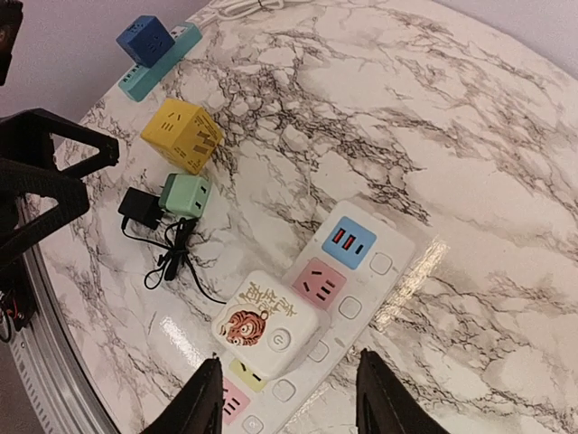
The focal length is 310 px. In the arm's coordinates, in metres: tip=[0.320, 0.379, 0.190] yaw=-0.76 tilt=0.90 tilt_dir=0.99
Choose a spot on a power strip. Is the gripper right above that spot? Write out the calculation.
Power strip: pixel (384, 265)
Where the gripper would land: (326, 357)
Gap right in the picture ≈ 0.049 m
Gap up in the picture ≈ 0.067 m
Picture right, in the arm's axes = (cos(yaw), sin(yaw)) = (cos(-0.76), sin(-0.76)) = (0.725, -0.689)
Picture up, in the arm's axes = (-sin(yaw), cos(yaw)) = (0.689, 0.725)
Move = gap right * picture right + gap up * picture up = 0.049 * (0.725, -0.689) + 0.067 * (0.689, 0.725) = (0.082, 0.015) m
Target = tip + move = (0.320, 0.379) + (0.082, 0.015) = (0.402, 0.394) m
Distance to move = sqrt(0.082^2 + 0.015^2) = 0.083 m
Lined up (within 0.02 m)? 0.083 >= 0.02, so no
